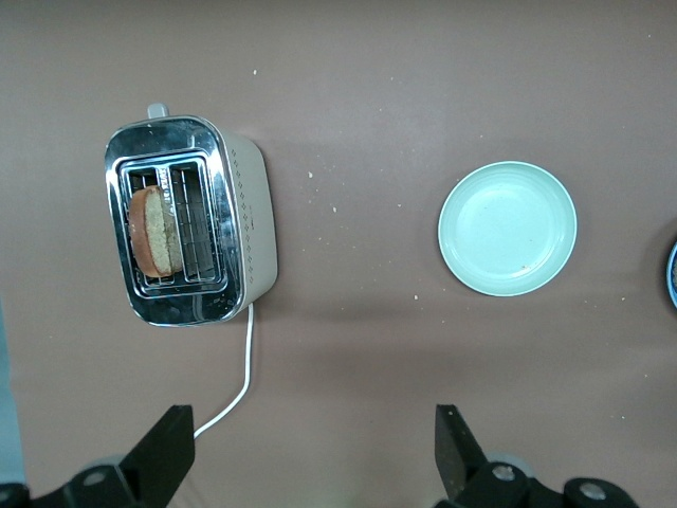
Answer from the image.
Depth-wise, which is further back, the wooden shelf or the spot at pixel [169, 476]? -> No wooden shelf in view, so I can't say.
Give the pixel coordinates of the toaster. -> [189, 217]
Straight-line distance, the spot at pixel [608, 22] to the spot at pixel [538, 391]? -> 54.9 centimetres
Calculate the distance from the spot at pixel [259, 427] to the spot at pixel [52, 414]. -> 39.0 centimetres
